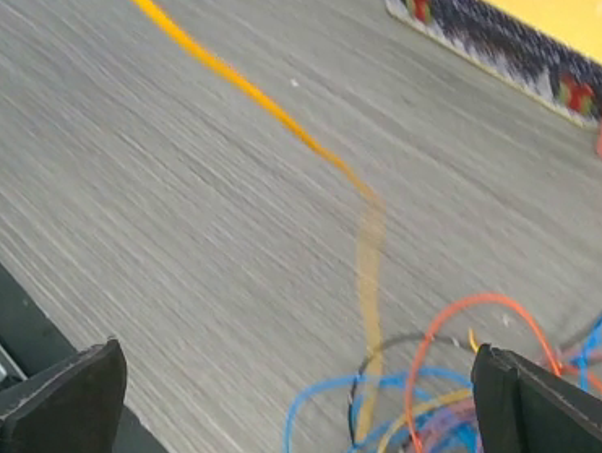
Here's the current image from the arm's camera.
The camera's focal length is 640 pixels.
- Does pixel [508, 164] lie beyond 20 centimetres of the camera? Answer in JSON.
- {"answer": true}
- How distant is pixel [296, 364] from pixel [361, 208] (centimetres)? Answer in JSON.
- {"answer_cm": 9.8}
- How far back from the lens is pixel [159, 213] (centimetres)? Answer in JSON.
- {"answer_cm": 40.7}
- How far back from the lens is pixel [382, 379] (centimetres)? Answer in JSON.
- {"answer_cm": 33.0}
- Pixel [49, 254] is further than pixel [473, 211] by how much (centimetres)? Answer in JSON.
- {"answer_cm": 5.9}
